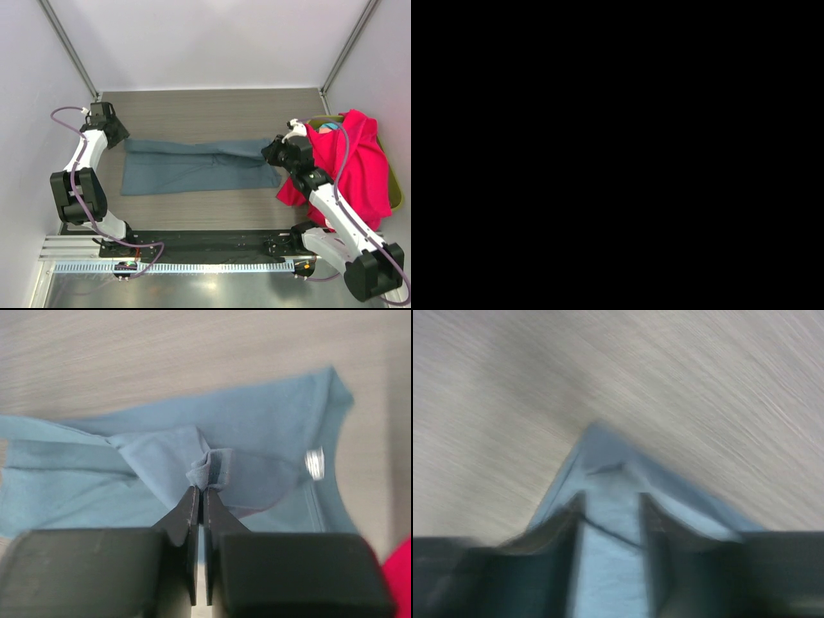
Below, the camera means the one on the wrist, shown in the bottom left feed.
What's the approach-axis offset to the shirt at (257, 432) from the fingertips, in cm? Approximately 15 centimeters
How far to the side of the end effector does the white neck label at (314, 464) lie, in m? Right 0.12 meters
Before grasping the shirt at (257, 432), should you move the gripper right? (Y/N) Y
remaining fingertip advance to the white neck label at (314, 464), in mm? Approximately 95 millimeters
